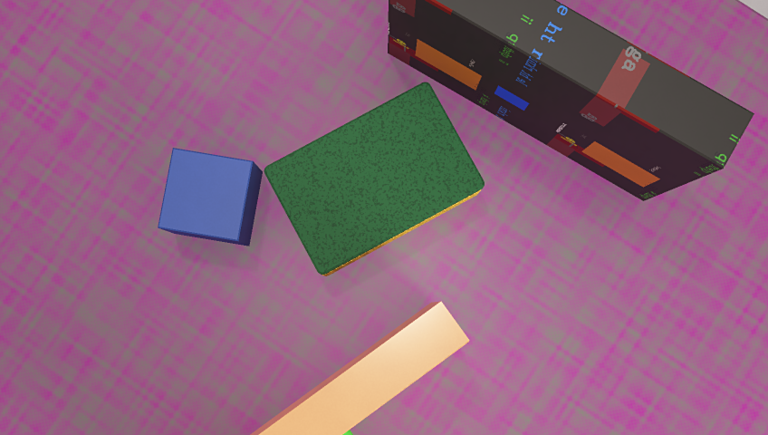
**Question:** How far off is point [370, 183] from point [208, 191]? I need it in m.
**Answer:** 0.078 m

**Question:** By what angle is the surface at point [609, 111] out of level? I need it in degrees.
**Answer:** 90°

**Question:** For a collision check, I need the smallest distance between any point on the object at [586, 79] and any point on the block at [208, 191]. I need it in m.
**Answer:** 0.090 m

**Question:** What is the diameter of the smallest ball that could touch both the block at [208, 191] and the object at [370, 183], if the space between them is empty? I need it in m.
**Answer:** 0.005 m

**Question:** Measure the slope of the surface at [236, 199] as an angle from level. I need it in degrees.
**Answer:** 0°

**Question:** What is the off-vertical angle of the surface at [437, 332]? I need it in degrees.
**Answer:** 90°

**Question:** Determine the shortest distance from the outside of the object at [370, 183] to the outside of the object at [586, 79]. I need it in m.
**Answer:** 0.009 m

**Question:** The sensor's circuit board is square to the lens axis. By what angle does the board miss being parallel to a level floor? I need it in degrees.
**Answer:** 5°

